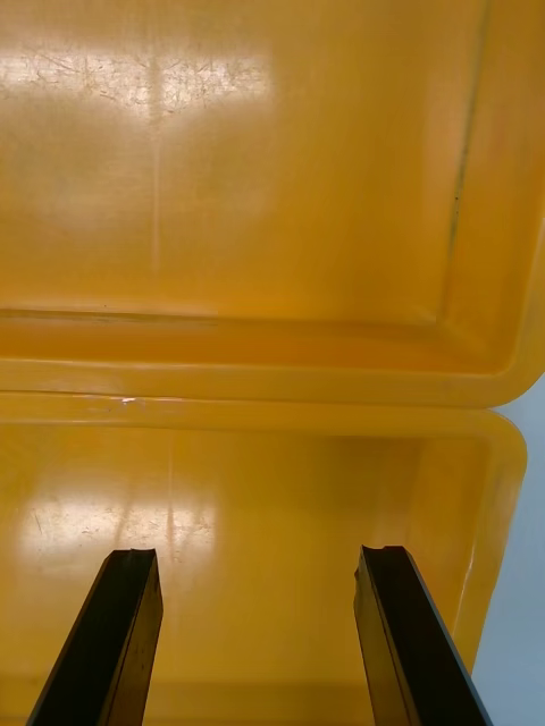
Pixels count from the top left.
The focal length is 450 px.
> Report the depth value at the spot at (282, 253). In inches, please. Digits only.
9
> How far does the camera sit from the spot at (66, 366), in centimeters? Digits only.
18
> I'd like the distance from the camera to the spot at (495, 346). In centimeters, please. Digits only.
19
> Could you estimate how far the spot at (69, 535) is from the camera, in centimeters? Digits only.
28
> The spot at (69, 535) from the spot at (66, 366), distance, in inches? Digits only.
6
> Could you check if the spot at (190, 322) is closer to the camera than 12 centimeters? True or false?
false
